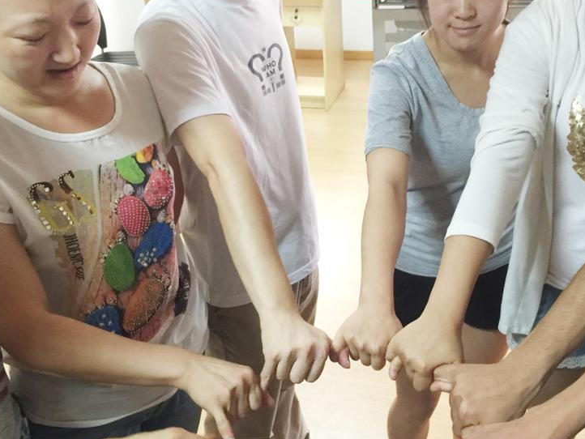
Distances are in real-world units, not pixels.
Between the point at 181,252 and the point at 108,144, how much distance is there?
0.29 m

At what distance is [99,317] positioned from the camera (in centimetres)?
109

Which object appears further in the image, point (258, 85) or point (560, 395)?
point (258, 85)

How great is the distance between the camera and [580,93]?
1.04 meters

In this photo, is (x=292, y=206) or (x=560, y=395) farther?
(x=292, y=206)

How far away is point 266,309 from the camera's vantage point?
1.10 metres

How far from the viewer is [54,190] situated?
1.00m

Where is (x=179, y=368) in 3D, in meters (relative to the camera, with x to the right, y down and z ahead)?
(-0.17, 0.23, 1.04)

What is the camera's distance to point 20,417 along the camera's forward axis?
112 cm

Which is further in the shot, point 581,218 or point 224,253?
point 224,253

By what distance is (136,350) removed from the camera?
1.04 m

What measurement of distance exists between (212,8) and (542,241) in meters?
0.76

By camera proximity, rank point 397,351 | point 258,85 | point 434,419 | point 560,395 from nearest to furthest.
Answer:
point 560,395 → point 397,351 → point 258,85 → point 434,419

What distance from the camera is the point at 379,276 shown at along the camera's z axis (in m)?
1.19

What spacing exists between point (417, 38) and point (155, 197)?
64 centimetres

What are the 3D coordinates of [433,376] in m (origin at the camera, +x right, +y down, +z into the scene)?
(0.23, 0.25, 1.06)

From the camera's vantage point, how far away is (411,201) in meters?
1.42

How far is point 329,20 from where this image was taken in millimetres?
4449

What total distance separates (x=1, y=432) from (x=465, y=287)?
0.76 m

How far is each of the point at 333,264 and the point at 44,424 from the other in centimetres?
186

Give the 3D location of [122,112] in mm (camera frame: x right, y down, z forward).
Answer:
(-277, -176, 1096)

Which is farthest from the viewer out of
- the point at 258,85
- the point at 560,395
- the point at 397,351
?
the point at 258,85

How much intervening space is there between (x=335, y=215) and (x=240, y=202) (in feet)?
7.23
